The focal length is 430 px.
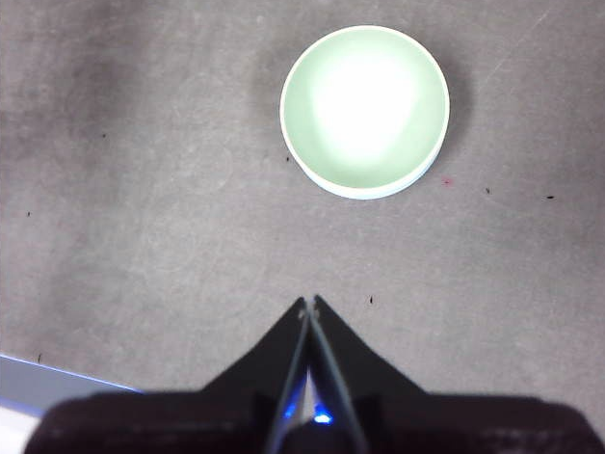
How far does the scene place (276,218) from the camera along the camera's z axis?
441 mm

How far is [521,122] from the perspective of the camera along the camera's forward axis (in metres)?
0.413

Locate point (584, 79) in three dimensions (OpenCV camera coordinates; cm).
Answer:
(26.8, -14.0, 40.9)

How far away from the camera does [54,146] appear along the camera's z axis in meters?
0.501

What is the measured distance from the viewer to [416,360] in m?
0.394

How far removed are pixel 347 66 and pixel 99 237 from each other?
1.023 feet

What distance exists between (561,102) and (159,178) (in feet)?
1.342

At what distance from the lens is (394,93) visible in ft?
1.319

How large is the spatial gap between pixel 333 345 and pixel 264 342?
1.6 cm

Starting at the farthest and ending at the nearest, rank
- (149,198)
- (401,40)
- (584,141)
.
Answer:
1. (149,198)
2. (584,141)
3. (401,40)

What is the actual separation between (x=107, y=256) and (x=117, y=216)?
0.145 ft

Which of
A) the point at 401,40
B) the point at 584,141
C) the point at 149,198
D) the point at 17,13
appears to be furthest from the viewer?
the point at 17,13

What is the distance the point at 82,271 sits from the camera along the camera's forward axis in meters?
0.468

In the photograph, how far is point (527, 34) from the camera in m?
0.427

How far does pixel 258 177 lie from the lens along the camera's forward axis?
0.451 meters

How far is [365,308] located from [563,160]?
229 millimetres

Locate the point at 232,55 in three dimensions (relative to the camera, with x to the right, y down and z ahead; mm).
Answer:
(-77, -190, 481)

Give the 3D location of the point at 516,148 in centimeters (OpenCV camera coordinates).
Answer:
(20.3, -7.4, 41.0)

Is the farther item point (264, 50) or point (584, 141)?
point (264, 50)

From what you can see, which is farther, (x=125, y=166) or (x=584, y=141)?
(x=125, y=166)

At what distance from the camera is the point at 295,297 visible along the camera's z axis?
0.424 m

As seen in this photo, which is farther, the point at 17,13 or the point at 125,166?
the point at 17,13

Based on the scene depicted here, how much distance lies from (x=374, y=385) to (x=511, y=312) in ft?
1.158
